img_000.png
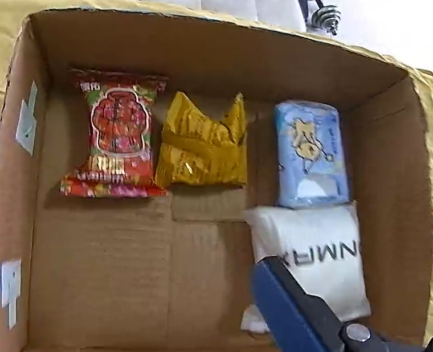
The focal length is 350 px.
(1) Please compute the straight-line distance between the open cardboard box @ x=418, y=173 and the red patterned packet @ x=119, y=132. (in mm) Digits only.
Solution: 260
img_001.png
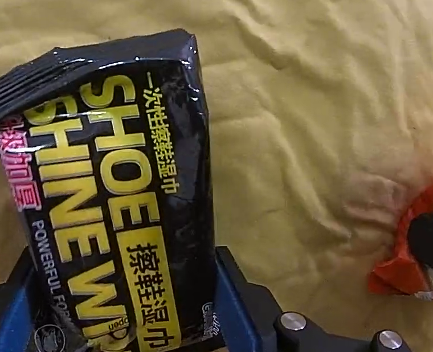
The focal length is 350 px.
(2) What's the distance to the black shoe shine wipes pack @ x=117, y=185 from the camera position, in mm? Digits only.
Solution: 90
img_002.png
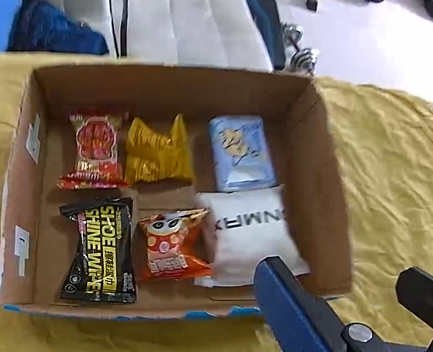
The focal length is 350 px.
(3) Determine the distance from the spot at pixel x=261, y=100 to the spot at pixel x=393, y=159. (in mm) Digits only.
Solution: 275
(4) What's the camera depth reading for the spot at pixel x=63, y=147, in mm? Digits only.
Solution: 398
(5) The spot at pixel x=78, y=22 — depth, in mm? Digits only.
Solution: 859
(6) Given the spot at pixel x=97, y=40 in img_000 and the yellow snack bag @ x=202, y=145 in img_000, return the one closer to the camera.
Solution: spot at pixel x=97, y=40 in img_000
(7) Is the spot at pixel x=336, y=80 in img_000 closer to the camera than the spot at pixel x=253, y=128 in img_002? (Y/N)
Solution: Y
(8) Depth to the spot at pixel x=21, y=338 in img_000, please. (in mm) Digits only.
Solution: 219
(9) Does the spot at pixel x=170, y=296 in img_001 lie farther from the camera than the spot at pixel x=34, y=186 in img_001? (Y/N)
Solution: Y
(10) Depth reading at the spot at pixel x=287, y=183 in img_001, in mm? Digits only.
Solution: 148
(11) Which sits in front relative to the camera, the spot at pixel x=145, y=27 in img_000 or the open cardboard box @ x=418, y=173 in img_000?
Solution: spot at pixel x=145, y=27 in img_000
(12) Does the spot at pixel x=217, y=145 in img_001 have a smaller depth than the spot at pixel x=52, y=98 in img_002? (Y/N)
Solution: Y
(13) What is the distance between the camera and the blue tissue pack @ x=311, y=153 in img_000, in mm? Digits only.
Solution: 306
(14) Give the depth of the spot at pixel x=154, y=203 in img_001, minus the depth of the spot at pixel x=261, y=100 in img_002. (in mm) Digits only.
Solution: -336
